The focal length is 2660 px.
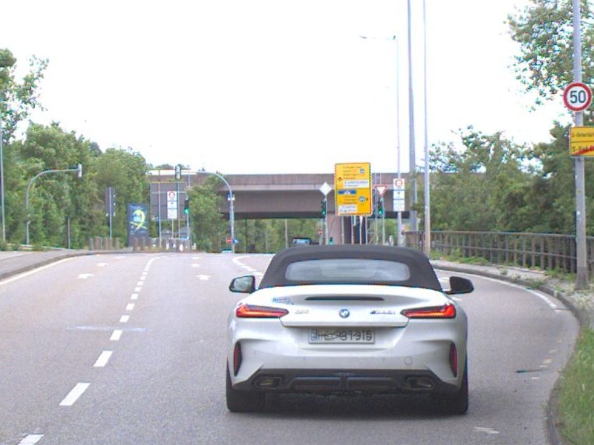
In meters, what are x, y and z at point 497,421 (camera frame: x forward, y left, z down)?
(18.13, -1.36, 1.35)

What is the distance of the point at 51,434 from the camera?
17.0 m

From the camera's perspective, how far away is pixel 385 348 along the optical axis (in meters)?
19.2

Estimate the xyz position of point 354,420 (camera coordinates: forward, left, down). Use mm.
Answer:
(18097, -390, 1340)

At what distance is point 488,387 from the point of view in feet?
69.6

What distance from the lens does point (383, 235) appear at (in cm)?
2034

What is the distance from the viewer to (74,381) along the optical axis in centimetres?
2154

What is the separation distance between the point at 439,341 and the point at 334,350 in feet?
2.52

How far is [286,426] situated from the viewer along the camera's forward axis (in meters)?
17.6

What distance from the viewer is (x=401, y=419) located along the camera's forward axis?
1850cm

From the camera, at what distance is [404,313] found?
63.1ft

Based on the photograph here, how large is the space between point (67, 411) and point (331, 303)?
7.07 ft

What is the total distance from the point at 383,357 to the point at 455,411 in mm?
660

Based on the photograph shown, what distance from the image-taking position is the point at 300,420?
18012 millimetres

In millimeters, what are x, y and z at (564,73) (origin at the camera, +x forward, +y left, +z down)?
(64394, -6459, -3574)
